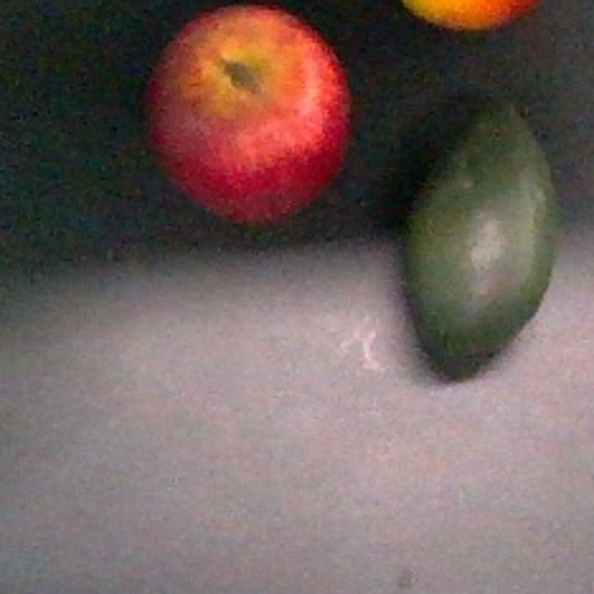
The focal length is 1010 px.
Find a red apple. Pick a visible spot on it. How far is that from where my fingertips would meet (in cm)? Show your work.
Where the fingertips would meet: pixel (384, 415), depth ≈ 10.0 cm
Red apple: pixel (250, 92), depth ≈ 36.0 cm
Forward = object depth − fingertip depth = 36.0 − 10.0 = 26.0 cm
Right of the fingertips ≈ -2.8 cm
Down from the fingertips ≈ -5.6 cm
Distance = √(forward² + right² + down²) = √(26.0² + (-2.8)² + (-5.6)²) = 26.7 cm
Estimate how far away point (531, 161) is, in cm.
38.1
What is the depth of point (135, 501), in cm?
38.0
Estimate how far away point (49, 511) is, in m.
0.379
